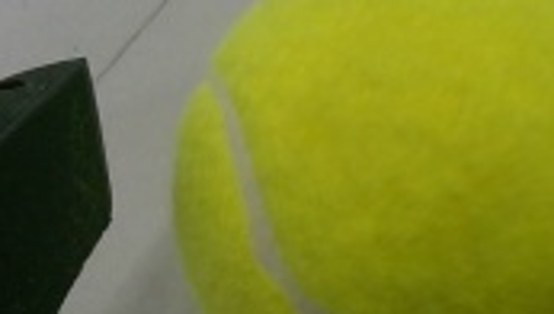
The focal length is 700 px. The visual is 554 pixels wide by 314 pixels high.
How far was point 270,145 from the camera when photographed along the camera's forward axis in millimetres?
68

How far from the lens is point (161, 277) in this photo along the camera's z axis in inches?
4.95

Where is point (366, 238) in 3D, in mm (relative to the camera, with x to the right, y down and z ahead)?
(8, 7, 63)

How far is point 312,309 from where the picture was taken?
6.8 centimetres

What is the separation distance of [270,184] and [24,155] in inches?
1.14

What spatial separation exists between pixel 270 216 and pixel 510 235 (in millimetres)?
23

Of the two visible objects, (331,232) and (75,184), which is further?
(75,184)

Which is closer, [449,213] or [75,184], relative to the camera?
[449,213]

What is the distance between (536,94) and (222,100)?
3.2 centimetres

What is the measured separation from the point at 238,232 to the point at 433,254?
21 mm

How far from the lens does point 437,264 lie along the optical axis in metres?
0.062

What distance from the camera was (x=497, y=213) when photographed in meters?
0.061

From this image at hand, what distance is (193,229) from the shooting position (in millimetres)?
78

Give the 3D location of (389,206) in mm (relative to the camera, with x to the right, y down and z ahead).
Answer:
(10, 4, 62)

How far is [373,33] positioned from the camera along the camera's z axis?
67 mm

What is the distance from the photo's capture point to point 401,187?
0.203 feet

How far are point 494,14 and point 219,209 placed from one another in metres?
0.034

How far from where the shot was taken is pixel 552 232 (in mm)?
61

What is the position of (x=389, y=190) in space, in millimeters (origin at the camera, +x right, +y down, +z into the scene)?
(10, 3, 62)

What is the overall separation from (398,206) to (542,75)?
19 millimetres

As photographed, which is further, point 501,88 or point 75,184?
point 75,184
